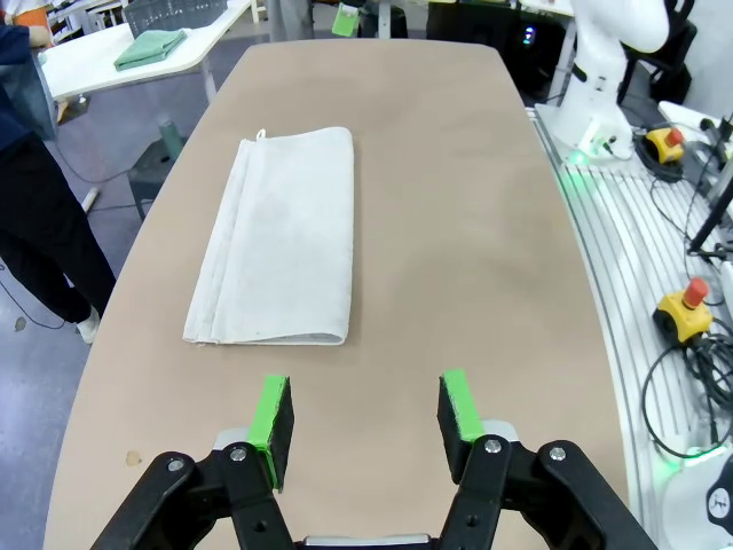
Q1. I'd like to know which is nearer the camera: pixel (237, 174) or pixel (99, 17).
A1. Pixel (237, 174), by the look of it.

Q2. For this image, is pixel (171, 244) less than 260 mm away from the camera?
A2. no

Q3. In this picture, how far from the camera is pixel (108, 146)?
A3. Looks like 2216 mm.

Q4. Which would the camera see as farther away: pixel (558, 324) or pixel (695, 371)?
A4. I'd go with pixel (695, 371).

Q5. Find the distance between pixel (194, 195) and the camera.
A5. It's 563 mm away.

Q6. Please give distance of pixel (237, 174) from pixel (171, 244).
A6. About 148 mm apart.

